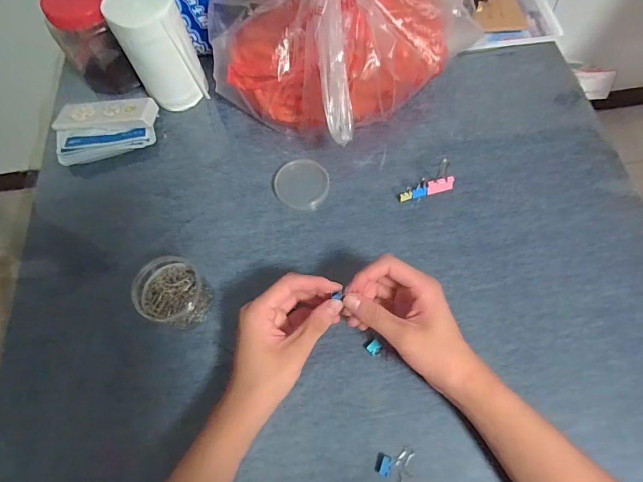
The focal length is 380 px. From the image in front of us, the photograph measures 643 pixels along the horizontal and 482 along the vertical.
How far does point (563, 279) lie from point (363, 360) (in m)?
0.24

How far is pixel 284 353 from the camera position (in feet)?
1.10

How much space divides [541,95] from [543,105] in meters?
0.02

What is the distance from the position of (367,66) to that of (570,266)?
1.048 ft

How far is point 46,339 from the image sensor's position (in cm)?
41.4

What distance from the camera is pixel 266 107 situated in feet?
1.64

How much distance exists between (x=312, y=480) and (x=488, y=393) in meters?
0.17

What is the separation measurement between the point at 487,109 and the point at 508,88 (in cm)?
5.4

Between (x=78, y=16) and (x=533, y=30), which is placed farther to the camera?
(x=533, y=30)

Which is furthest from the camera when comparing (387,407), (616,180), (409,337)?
(616,180)

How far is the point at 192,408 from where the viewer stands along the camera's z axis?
1.254 ft

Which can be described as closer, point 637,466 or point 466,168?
point 637,466

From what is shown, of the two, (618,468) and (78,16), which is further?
(78,16)

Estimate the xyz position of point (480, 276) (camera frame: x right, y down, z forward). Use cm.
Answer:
(17.8, 4.0, 42.7)

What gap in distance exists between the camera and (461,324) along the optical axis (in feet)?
1.32

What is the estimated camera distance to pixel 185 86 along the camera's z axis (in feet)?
1.74

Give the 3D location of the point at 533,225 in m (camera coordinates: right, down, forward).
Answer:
(0.251, -0.018, 0.453)

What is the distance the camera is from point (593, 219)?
0.45 meters

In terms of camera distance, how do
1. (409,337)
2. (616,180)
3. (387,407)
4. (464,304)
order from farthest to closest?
(616,180) > (464,304) > (387,407) > (409,337)

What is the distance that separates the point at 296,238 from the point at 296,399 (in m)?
0.18

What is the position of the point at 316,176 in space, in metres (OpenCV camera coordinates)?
(-0.007, -0.081, 0.483)

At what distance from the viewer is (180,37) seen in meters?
0.48

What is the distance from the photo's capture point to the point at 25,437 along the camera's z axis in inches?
15.08
